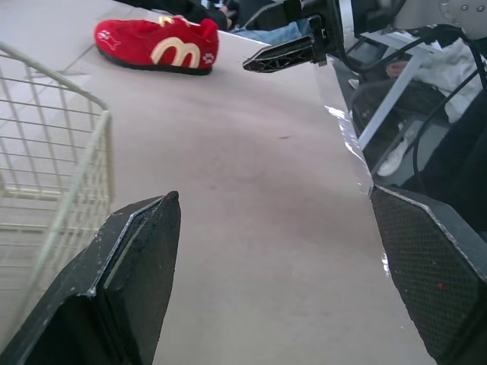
Measured across, the red shoe located at column 173, row 46 comes to 0.056 metres.
The red shoe located at column 173, row 46 is at a depth of 0.394 metres.
Measured end to end, the red shoe located at column 173, row 46 is approximately 0.155 metres.
